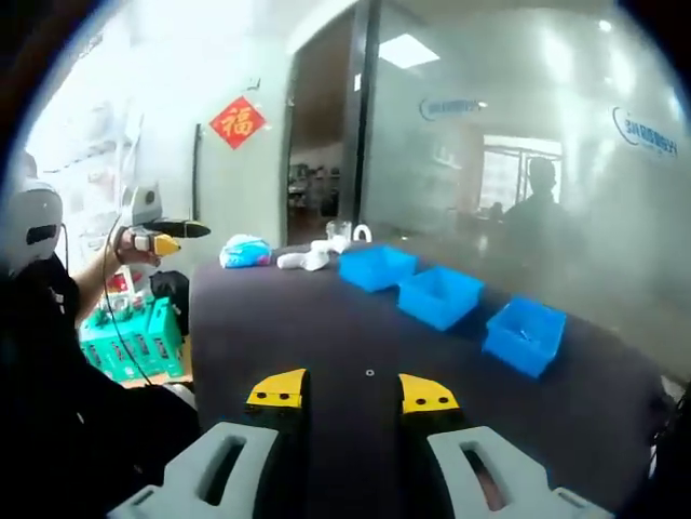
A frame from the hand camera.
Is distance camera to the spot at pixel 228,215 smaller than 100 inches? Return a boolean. true
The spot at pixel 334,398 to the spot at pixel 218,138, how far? 70.6 inches
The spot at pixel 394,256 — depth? 23.6 inches
